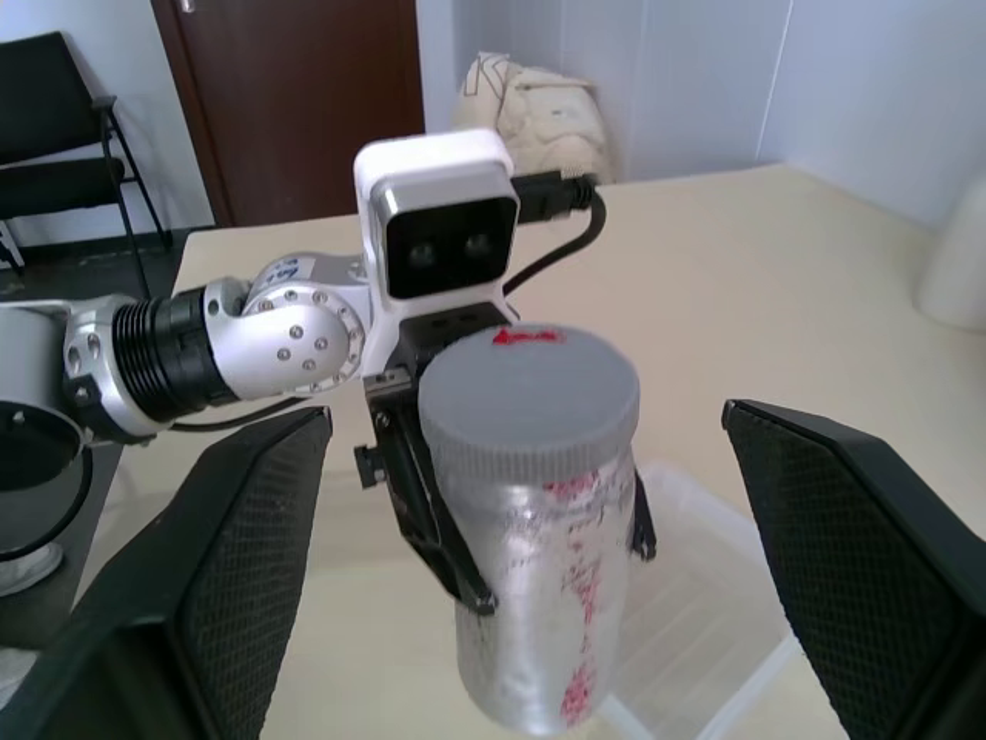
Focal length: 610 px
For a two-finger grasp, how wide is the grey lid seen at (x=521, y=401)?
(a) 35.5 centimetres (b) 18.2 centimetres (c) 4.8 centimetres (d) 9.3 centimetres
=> (c) 4.8 centimetres
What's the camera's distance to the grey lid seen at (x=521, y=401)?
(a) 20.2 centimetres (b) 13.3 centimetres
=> (b) 13.3 centimetres
